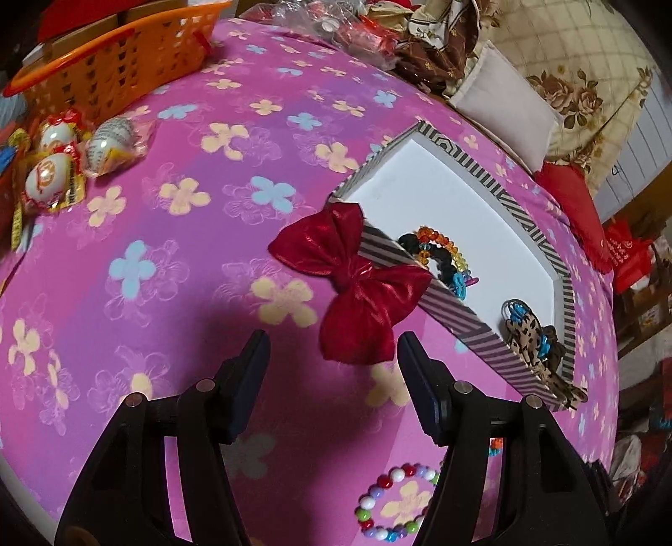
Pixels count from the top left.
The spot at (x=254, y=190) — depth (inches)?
Roughly 7.7 inches from the viewpoint.
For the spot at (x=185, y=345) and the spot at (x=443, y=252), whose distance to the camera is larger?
The spot at (x=443, y=252) is the more distant one.
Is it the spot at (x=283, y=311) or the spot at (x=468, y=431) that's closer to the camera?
The spot at (x=468, y=431) is closer.
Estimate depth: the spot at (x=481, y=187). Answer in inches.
11.8 inches, roughly.
